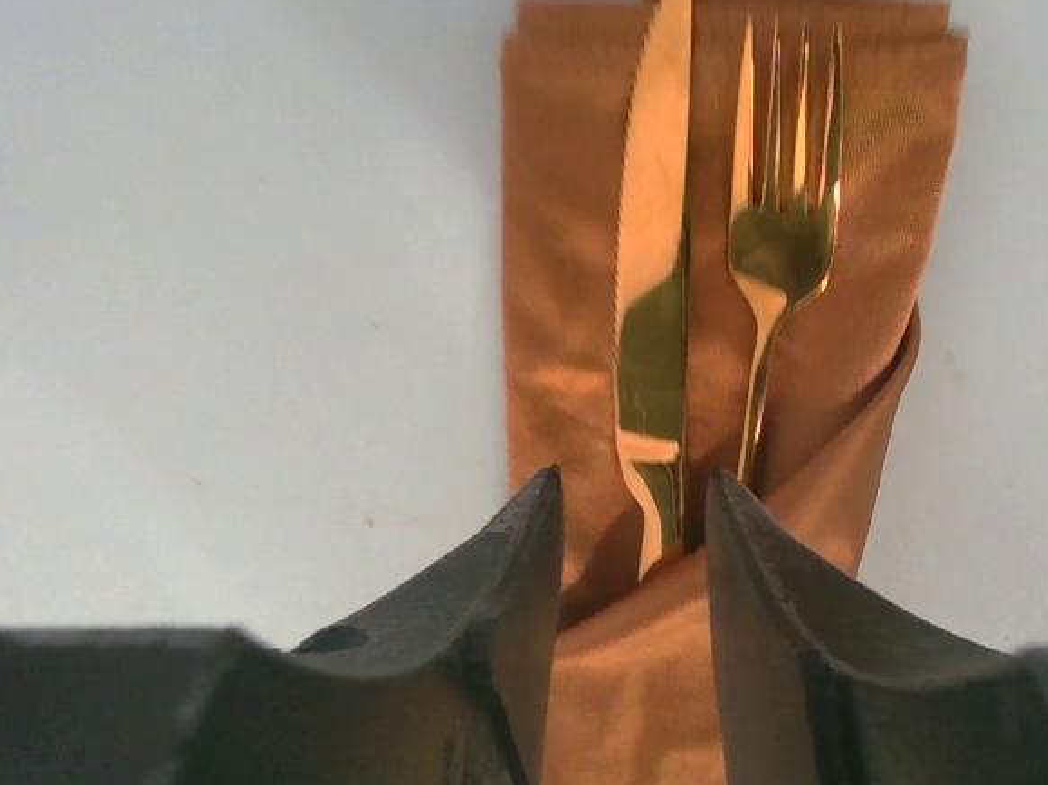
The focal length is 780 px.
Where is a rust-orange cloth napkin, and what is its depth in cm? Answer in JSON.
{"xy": [632, 778], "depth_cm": 21.9}
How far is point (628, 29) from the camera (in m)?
0.162
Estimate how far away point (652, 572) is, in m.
0.201
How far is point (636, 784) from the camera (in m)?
0.219
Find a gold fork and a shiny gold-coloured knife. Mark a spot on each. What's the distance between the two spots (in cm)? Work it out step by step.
Gold fork: at (781, 203), depth ≈ 16.6 cm
Shiny gold-coloured knife: at (654, 245), depth ≈ 17.4 cm
Difference in the image plane ≈ 2.8 cm
Depth difference = 17.4 - 16.6 = 0.8 cm
Total distance = √(difference in the image plane² + depth difference²) = √(2.8² + 0.8²) = 2.9 cm
